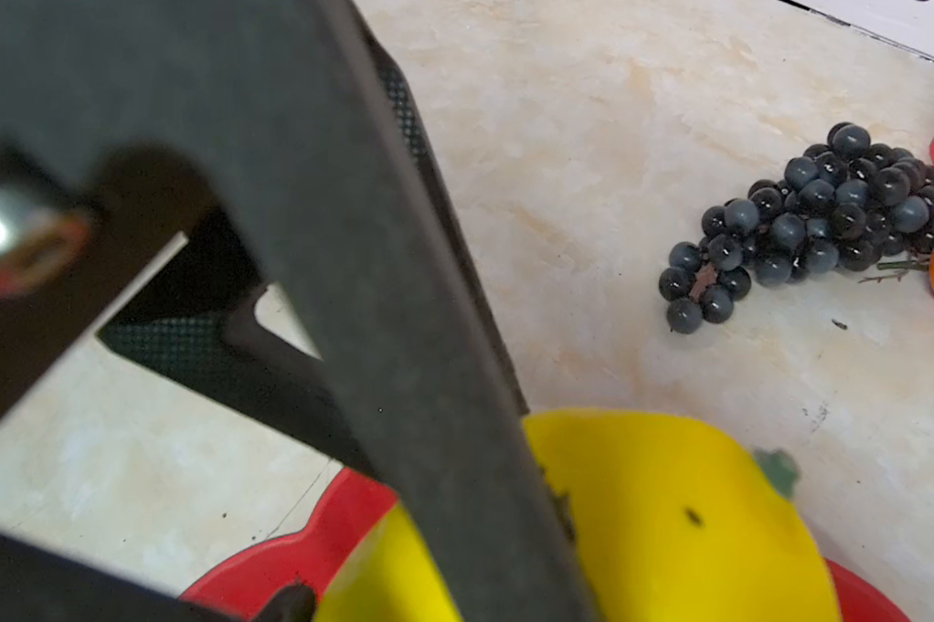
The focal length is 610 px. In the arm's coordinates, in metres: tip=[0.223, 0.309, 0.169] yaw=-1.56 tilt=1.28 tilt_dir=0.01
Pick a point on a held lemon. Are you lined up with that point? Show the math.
Held lemon: pixel (720, 592)
Where the gripper would land if it went straight down: (543, 615)
Error right in the image ≈ 0.018 m
Error up in the image ≈ -0.011 m, after correcting for the viewing angle (in raw pixels, the point is above the landing spot)
Image right, in the arm's axes = (cos(yaw), sin(yaw)) = (cos(-1.56), sin(-1.56)) = (0.011, -1.000)
Image up, in the arm's axes = (-sin(yaw), cos(yaw)) = (1.000, 0.011)
Move = error right × image right + error up × image up = 0.018 × (0.011, -1.000) + (-0.011) × (1.000, 0.011) = (-0.011, -0.018) m
Goal = tip + move = (0.223, 0.309) + (-0.011, -0.018) = (0.212, 0.291) m
Length of the move = √((-0.011)² + (-0.018)²) = 0.021 m
Lined up (within 0.02 m)? 0.021 ≥ 0.02, so no
